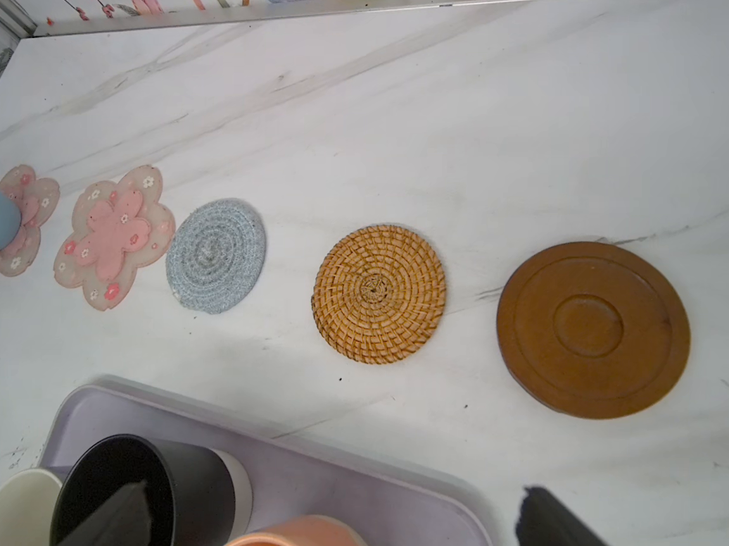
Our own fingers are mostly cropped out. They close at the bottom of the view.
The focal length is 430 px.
<question>What distance along the pointing axis separates the jaws from the dark brown wooden disc coaster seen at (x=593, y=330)?
A: 46 centimetres B: 28 centimetres C: 17 centimetres</question>
<answer>C</answer>
<question>lateral delta fingertips to the dark brown wooden disc coaster
A: 17 centimetres left B: 17 centimetres right</question>
<answer>B</answer>
